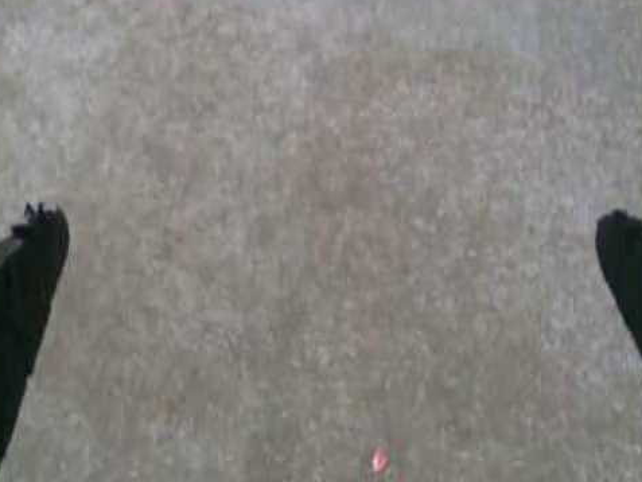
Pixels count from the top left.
The spot at (35, 129) is how far from the camera in centimeters? A rough figure will do. Answer in JSON. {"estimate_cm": 35}
Compute the depth of the spot at (543, 208) in camera coordinates. In centimeters, please. A rough figure will do. Answer in JSON. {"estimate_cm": 35}
nearer the camera? the spot at (424, 19) or the spot at (372, 199)
Answer in JSON. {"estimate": "spot at (372, 199)"}
How far away does the spot at (325, 150) sit from the point where this was shot in centimeters? A rough figure will do. Answer in JSON. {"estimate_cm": 35}
